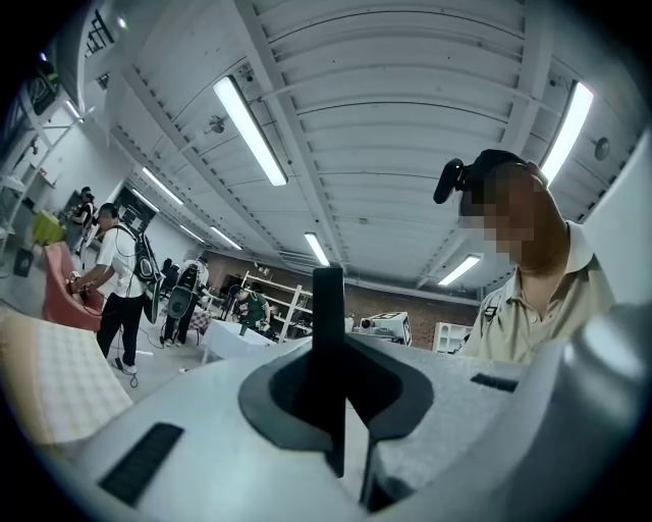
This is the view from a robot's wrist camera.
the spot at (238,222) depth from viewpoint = 3.8 metres
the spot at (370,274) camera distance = 4.2 metres
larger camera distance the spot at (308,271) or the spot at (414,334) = the spot at (308,271)
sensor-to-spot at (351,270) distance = 4.3 metres
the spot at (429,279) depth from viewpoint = 3.4 metres
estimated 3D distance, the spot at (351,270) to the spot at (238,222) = 3.4 metres
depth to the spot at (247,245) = 5.2 metres
